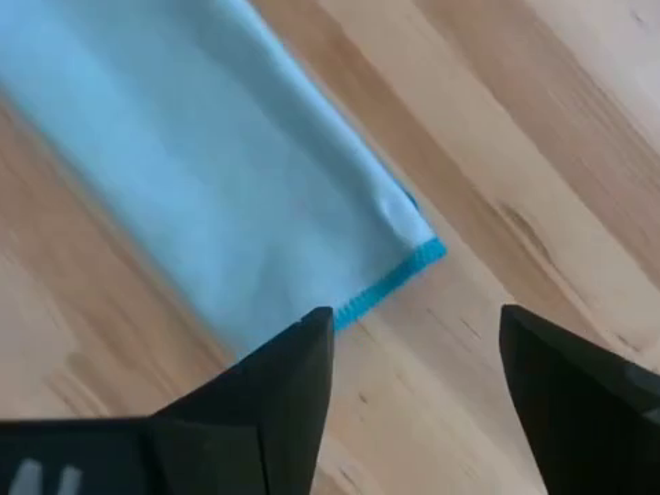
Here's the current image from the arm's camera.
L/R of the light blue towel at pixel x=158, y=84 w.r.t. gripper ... left
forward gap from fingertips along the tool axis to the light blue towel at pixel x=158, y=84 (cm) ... 8.6
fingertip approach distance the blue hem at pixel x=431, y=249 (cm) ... 6.8
